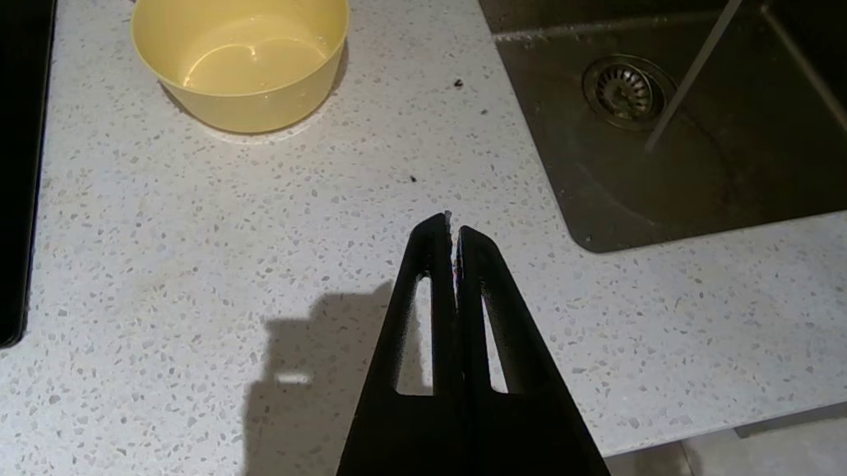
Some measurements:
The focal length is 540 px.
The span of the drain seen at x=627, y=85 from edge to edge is 3.9in.
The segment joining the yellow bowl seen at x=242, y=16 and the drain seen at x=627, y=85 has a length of 19.1in.
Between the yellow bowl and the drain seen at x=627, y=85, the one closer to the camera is the yellow bowl.
